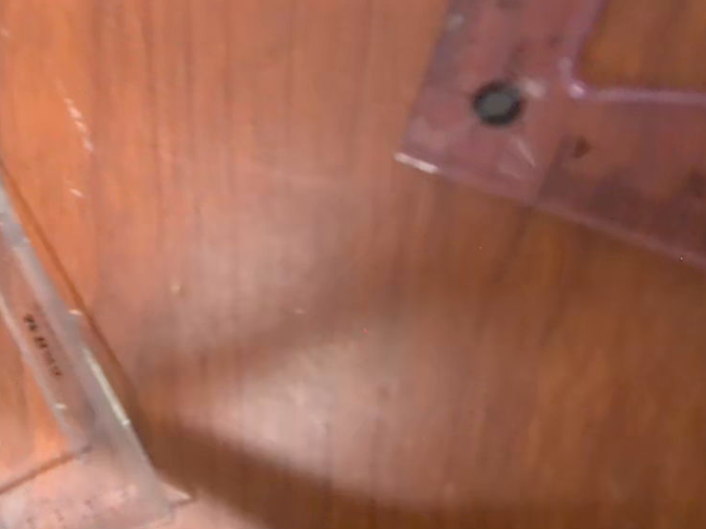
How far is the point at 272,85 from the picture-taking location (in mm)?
78

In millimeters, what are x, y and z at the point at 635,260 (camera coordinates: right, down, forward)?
(24, -1, 73)

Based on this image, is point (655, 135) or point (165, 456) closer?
point (655, 135)

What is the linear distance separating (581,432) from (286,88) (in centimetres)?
4.7

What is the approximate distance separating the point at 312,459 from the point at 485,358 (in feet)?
0.089

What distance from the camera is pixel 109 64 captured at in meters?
0.084

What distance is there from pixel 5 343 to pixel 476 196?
0.084m

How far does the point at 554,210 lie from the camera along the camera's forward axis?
0.240ft

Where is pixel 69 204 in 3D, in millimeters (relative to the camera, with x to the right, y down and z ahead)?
(-44, -9, 93)

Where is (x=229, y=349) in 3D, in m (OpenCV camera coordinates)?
(-0.018, 0.011, 0.091)

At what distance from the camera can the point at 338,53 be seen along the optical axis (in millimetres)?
75

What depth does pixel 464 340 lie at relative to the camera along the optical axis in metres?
0.080

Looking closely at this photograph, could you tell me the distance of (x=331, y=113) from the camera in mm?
77

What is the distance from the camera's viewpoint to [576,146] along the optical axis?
7.1 centimetres

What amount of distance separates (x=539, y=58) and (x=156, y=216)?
0.049m

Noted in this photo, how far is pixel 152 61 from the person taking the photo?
0.082 metres

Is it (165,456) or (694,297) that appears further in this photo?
(165,456)

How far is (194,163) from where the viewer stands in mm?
84

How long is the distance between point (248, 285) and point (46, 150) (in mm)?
39

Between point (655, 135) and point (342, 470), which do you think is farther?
point (342, 470)

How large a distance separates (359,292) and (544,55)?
0.099ft
